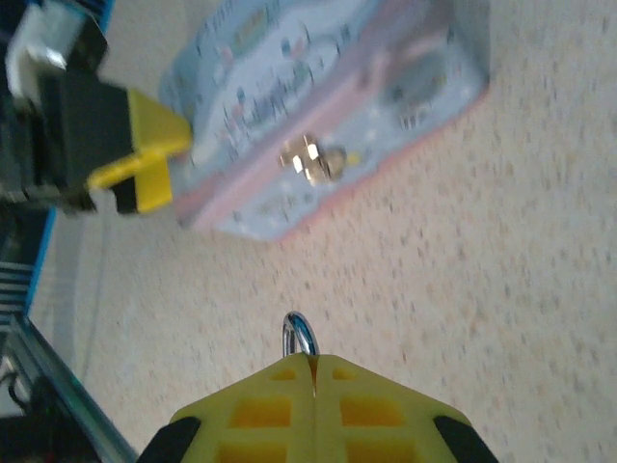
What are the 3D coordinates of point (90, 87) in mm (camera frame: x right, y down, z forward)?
(-114, -77, 193)

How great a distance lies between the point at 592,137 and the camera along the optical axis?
0.158 metres

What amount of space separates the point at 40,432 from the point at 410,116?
495 millimetres

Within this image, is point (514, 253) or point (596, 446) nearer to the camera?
point (596, 446)

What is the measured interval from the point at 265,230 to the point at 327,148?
0.262 ft

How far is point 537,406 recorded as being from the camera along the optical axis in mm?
153

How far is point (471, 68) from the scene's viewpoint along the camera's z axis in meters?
0.172

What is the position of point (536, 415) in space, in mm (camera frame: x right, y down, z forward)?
(93, 74, 153)

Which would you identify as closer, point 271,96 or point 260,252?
point 271,96

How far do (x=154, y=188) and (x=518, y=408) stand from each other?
0.896ft

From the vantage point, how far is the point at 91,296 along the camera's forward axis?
0.464m

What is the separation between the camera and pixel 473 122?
19.3cm

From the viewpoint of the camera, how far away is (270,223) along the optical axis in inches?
9.33

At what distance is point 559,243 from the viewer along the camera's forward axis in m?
0.159

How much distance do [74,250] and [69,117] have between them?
0.413 meters

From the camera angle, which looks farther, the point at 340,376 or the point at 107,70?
the point at 107,70

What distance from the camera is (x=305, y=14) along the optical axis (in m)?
0.177
